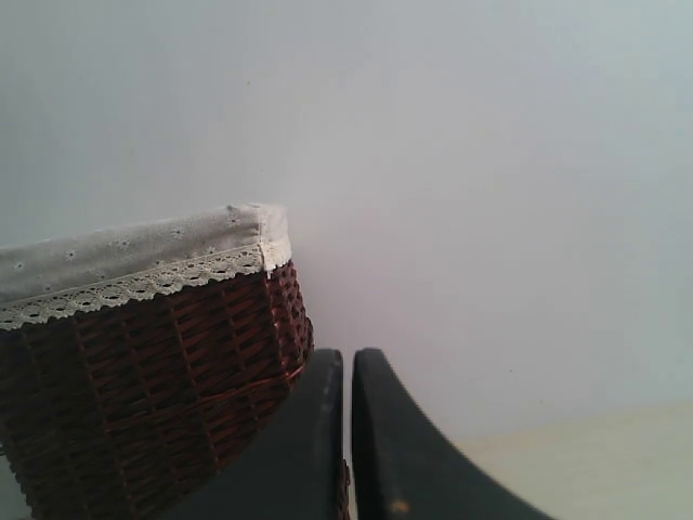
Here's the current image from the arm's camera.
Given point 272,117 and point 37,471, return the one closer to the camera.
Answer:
point 37,471
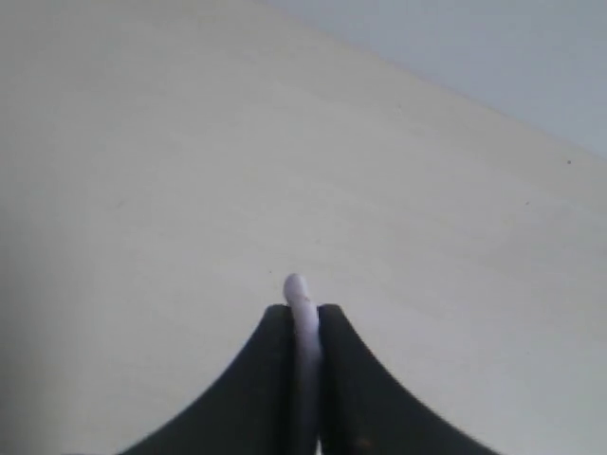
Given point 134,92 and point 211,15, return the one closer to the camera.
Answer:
point 134,92
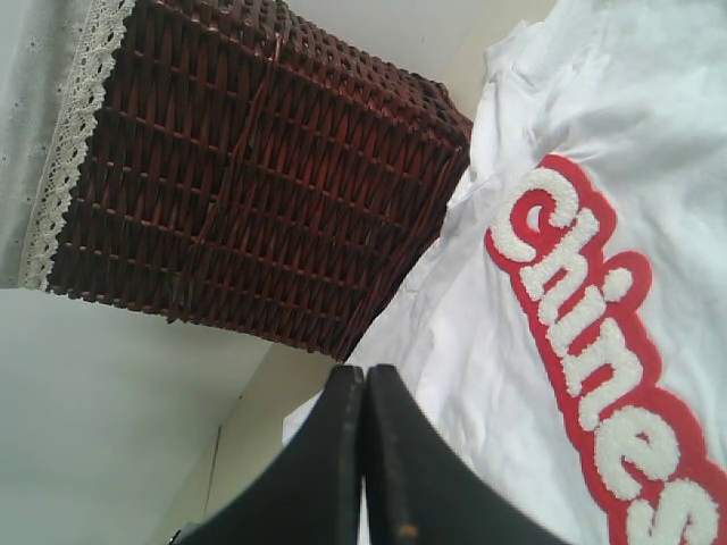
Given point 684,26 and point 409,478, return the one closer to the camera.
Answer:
point 409,478
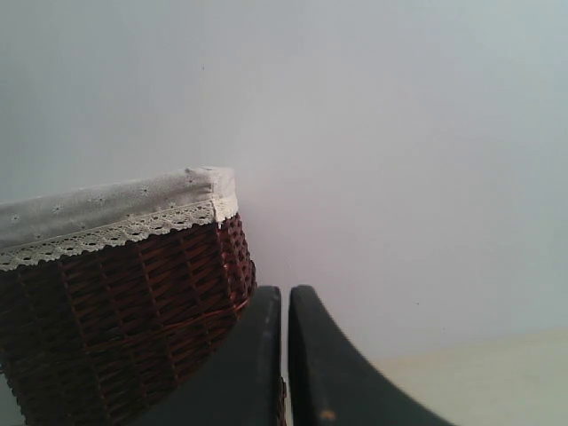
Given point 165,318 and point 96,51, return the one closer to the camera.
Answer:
point 165,318
